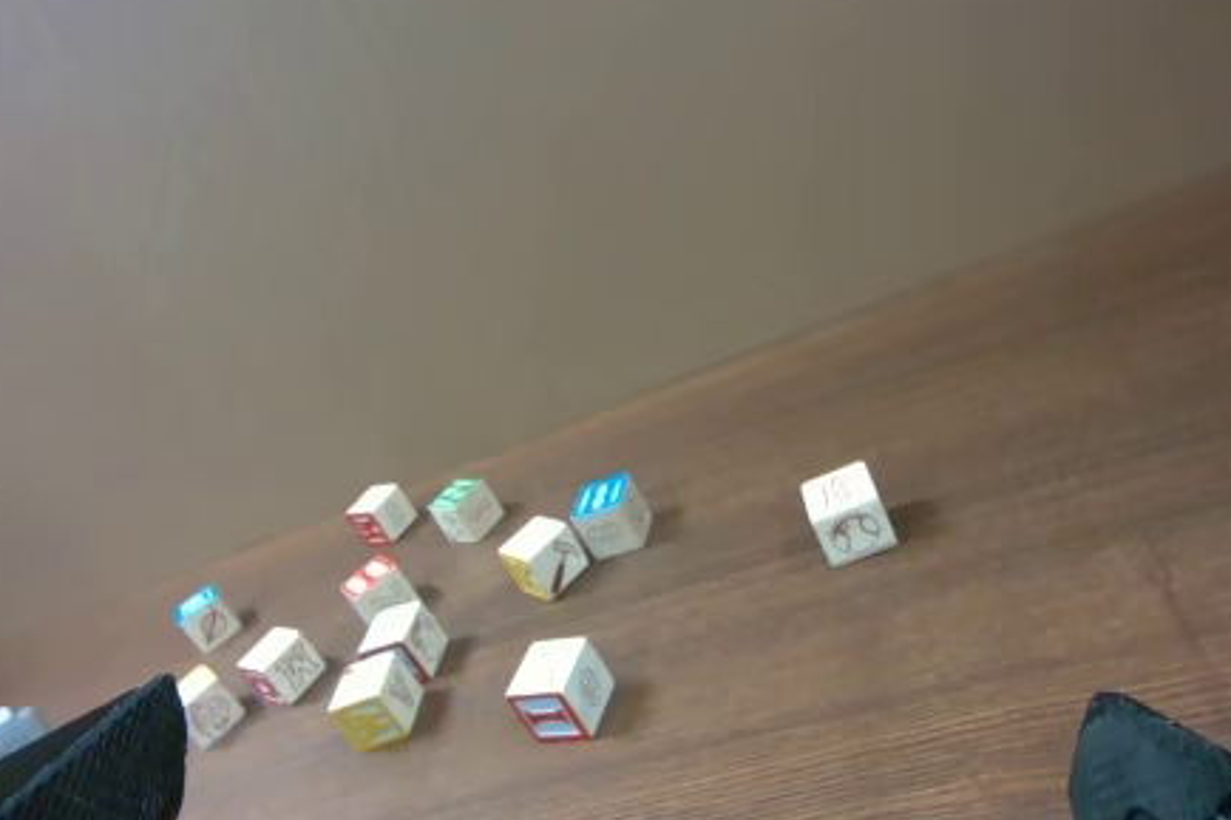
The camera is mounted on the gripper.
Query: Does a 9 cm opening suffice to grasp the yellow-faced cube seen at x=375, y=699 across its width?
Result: yes
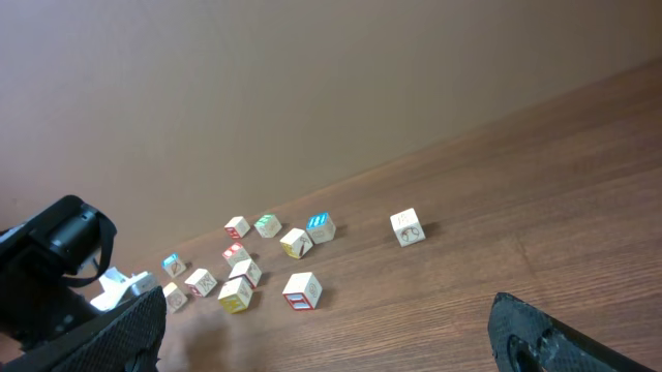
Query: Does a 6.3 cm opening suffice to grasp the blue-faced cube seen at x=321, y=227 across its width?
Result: yes
